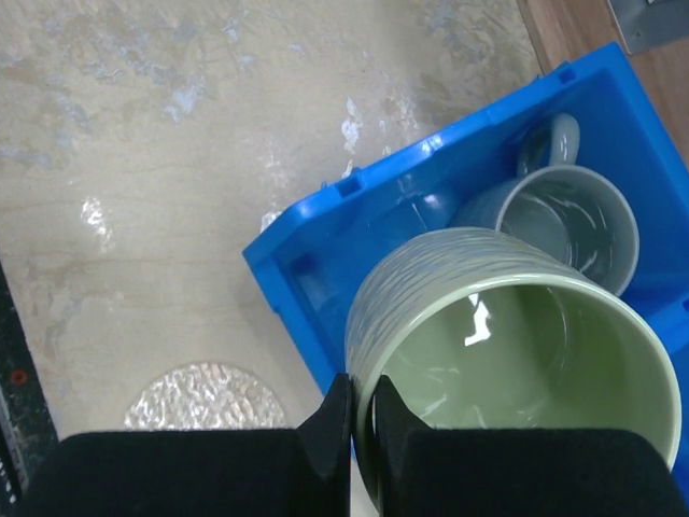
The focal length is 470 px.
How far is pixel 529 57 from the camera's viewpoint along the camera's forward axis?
1.192 ft

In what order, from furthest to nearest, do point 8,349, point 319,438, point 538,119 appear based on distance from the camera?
point 8,349, point 538,119, point 319,438

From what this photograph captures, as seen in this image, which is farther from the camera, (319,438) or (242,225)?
(242,225)

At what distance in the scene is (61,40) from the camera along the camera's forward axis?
34.1 cm

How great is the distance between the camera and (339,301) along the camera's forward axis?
337 millimetres

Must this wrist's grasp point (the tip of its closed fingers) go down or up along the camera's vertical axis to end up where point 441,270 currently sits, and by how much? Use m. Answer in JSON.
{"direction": "up", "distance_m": 0.034}

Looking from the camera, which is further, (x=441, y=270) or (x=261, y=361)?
(x=261, y=361)

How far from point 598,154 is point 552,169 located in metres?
0.039

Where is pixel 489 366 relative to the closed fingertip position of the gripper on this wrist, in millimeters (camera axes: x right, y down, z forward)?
(50, 5, 35)

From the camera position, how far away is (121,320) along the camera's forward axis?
329 millimetres

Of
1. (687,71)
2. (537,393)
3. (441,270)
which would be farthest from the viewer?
(687,71)

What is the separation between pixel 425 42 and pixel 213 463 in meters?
0.379

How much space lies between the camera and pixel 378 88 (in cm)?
35.3

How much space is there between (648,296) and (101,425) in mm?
358

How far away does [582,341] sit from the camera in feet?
0.517

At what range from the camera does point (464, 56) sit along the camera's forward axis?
14.15 inches

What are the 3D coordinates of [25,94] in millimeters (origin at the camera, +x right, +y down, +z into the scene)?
(-221, -114, 336)

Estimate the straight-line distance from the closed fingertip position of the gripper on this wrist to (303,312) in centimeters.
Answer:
14.3

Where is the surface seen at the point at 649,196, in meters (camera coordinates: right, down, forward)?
(0.178, -0.036, 0.260)

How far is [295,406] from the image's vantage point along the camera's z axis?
331mm

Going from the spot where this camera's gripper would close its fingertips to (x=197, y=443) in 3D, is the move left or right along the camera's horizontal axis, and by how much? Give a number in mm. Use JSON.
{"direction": "left", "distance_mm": 18}

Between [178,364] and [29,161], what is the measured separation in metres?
0.173

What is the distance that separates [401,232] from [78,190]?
228mm

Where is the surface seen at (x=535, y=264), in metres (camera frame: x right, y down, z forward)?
(0.052, 0.002, 0.124)

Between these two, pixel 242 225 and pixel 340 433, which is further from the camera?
pixel 242 225

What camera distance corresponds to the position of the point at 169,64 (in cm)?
34.4

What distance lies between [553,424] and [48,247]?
33.0cm
